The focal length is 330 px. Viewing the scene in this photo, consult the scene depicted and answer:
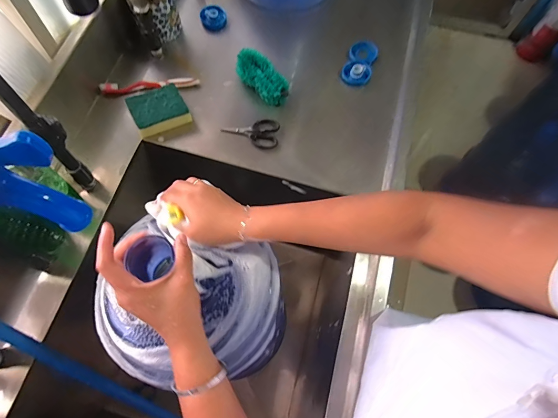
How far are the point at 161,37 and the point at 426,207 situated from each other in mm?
613

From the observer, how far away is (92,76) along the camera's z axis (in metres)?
0.626

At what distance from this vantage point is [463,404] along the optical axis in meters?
0.228

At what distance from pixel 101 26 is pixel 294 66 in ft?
1.356

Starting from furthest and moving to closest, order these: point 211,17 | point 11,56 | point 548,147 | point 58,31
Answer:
1. point 548,147
2. point 211,17
3. point 58,31
4. point 11,56

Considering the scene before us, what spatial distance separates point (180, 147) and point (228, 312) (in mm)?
345

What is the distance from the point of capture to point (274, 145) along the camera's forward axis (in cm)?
61.9

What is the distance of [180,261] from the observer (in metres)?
0.336

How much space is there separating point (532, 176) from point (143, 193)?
1.276m

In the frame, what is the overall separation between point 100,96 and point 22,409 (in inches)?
22.44

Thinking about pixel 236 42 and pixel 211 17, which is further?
pixel 236 42

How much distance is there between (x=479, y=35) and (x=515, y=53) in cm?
22.3

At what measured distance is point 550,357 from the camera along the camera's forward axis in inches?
8.26

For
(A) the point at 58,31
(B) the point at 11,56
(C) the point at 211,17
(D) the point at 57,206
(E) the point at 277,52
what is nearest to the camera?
(D) the point at 57,206

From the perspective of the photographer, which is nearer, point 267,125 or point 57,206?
point 57,206

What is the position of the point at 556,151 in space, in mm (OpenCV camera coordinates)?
(897, -183, 1135)

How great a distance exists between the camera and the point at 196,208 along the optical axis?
1.356 feet

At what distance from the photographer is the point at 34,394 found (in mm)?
545

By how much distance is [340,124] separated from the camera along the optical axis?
811mm

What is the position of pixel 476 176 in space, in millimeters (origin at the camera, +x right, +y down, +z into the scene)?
(746, -119, 1307)

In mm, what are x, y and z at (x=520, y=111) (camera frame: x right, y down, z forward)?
(986, -395, 1434)

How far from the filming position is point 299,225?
39.4 cm

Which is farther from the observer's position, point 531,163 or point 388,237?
point 531,163
